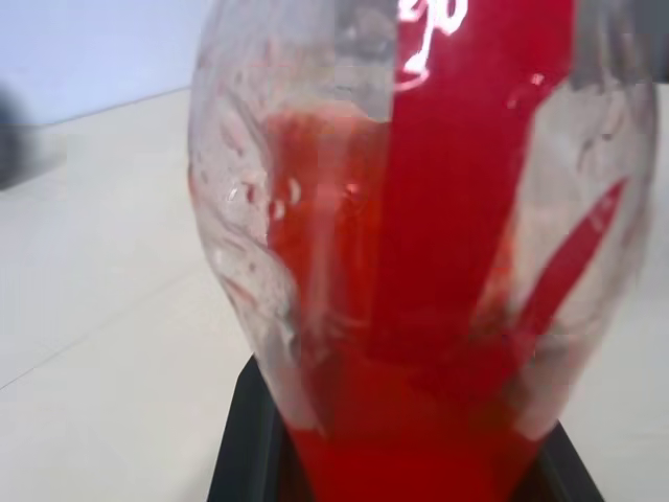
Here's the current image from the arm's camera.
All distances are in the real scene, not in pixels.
Question: I want to know how far point (276,412) is from point (564,459).
Answer: roughly 47 millimetres

Question: I want to know how far point (595,363) is from point (77,339).
Answer: roughly 244 millimetres

Question: I want to know how far point (54,355) is from point (222,471).
Answer: roughly 183 millimetres

Question: Tell me the distance between the camera and point (222,471).
Answer: roughly 61 millimetres

Question: Is it the case that point (120,331) is closer to the camera than point (276,412)? Yes or no?
Answer: no

Question: What's the distance to point (54,355) from the camera position?
Answer: roughly 198 millimetres

Question: Distance from camera: which is greater, point (564,459) or point (77,339)?
Answer: point (77,339)

